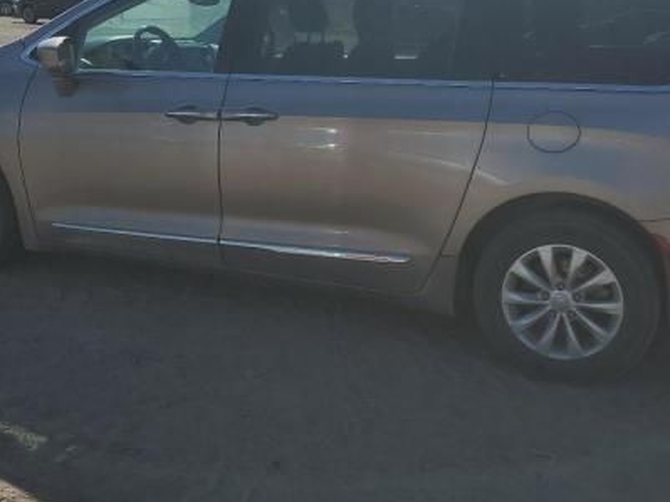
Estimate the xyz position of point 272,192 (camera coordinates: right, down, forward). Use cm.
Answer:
(-30, -29, 418)

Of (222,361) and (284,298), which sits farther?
(284,298)

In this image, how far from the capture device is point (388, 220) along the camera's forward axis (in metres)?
3.98

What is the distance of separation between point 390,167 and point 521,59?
2.49 ft

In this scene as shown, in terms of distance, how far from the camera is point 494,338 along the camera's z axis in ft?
12.9

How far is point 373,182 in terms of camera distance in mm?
3959

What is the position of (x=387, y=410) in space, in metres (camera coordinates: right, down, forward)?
(0.22, 0.66, 3.60)

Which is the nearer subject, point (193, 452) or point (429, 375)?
point (193, 452)

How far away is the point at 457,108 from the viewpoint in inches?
149

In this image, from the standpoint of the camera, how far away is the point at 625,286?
363 centimetres

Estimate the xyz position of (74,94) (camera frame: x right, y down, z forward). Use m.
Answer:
(-1.38, -0.83, 4.61)

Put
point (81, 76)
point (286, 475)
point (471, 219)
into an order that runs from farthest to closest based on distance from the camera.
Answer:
1. point (81, 76)
2. point (471, 219)
3. point (286, 475)

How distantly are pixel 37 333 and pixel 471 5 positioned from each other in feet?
8.53

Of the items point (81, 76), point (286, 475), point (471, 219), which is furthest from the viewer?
point (81, 76)

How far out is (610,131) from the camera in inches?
139

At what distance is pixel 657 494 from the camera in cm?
302

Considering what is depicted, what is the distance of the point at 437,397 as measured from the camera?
3.71 metres

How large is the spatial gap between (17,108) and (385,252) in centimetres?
222

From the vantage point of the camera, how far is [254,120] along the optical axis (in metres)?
4.12

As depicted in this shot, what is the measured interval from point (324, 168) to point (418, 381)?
1.07m

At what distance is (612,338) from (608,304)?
147 millimetres

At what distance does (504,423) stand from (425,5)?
191 centimetres
